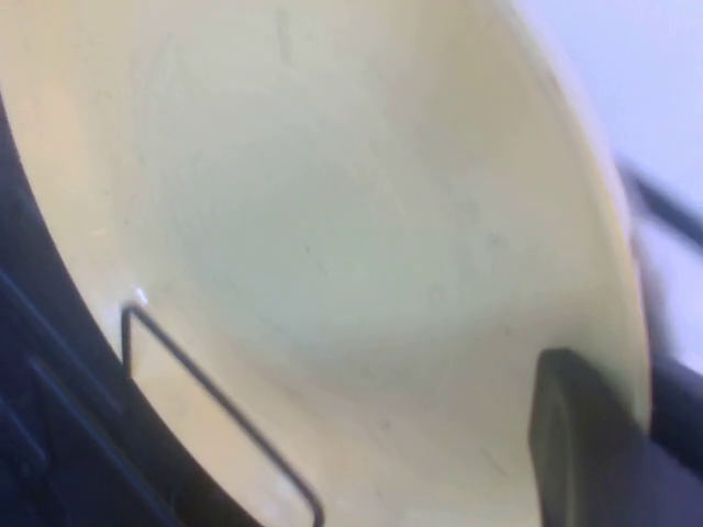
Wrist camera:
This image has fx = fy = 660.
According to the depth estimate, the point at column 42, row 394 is 255 mm from the camera.
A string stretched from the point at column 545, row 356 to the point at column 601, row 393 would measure 23 mm.
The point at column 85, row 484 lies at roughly 244 mm from the camera.
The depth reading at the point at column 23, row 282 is 274 mm.
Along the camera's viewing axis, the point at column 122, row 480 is 245 mm out.
